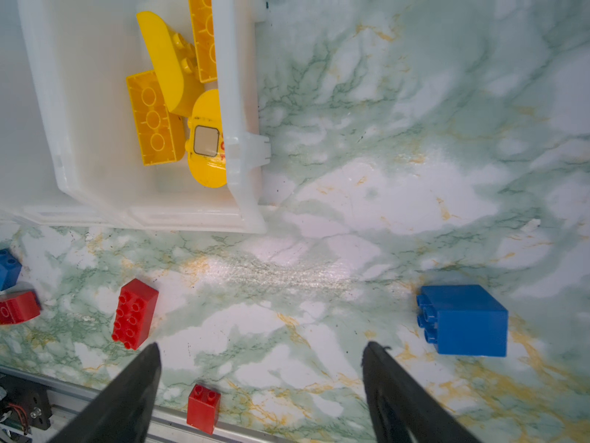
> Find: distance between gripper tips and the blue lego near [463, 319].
about 14.8 centimeters
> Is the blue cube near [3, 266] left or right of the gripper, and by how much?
left by 31.2 centimeters
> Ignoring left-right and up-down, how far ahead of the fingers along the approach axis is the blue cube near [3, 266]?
about 18.6 centimeters
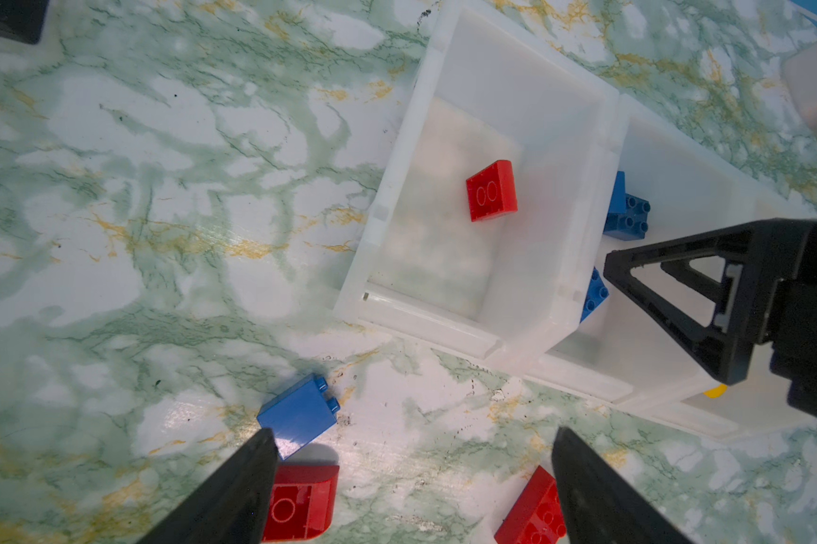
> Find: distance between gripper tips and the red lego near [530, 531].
about 21.8 centimeters
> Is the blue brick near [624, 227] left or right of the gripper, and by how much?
right by 17.9 centimeters
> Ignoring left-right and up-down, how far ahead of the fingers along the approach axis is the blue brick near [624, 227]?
about 18.5 centimeters
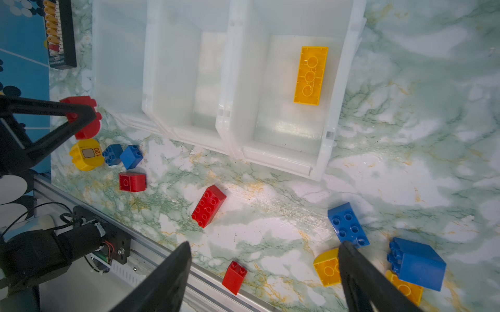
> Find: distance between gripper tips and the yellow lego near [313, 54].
about 21.0 centimeters
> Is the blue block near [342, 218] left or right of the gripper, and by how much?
right by 10.3 centimeters
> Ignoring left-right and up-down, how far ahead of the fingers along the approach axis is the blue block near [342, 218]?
about 10.2 centimeters
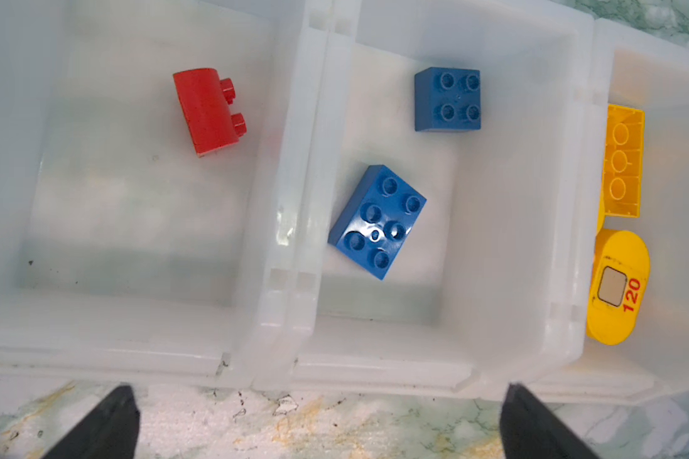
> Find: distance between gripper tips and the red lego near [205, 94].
about 12.2 centimeters
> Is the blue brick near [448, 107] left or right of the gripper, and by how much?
right by 7.5 centimeters
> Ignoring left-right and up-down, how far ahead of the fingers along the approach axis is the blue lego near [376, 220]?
about 12.1 centimeters
